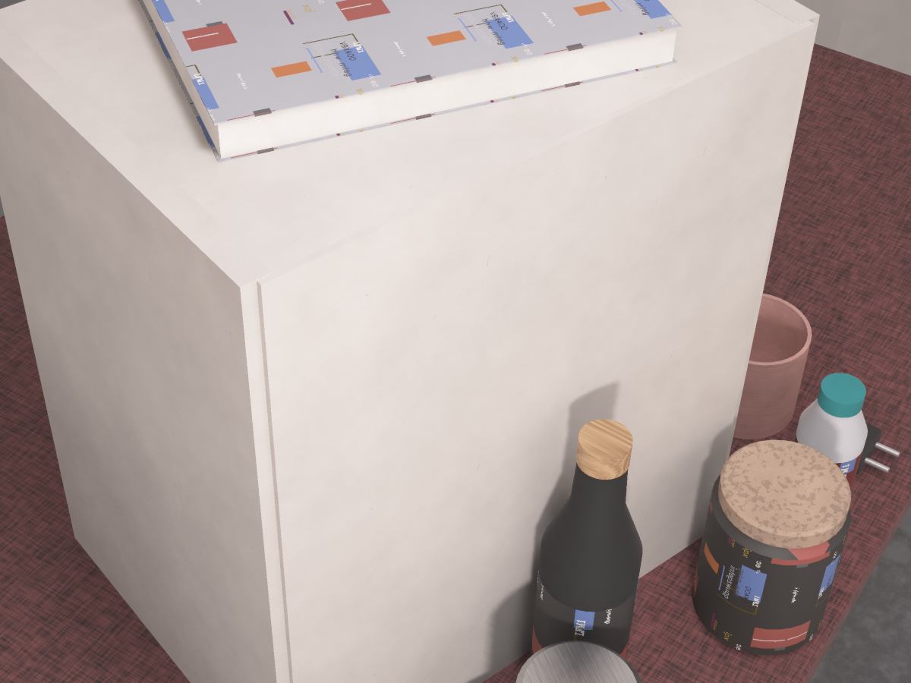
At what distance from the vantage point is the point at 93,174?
0.767 meters

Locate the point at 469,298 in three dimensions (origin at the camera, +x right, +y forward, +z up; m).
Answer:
(0.007, 0.786, 0.021)

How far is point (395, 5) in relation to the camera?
2.651 ft

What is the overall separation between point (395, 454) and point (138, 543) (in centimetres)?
24.3

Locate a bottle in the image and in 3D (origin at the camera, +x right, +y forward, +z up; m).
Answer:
(591,549), at (0.078, 0.908, -0.119)

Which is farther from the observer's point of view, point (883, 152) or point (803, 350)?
point (883, 152)

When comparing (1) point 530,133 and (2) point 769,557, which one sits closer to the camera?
(1) point 530,133

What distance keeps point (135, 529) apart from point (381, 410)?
258 mm

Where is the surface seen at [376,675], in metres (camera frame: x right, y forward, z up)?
(-0.047, 0.938, -0.197)

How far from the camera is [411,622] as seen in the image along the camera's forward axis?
0.929m

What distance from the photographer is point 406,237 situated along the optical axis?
72.8 centimetres

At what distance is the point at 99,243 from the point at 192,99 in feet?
0.292

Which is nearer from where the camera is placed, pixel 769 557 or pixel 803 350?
pixel 769 557

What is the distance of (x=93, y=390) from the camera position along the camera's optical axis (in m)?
0.922

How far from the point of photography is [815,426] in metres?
1.078

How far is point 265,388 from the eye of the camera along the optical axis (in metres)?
0.729

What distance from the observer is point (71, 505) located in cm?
108.1
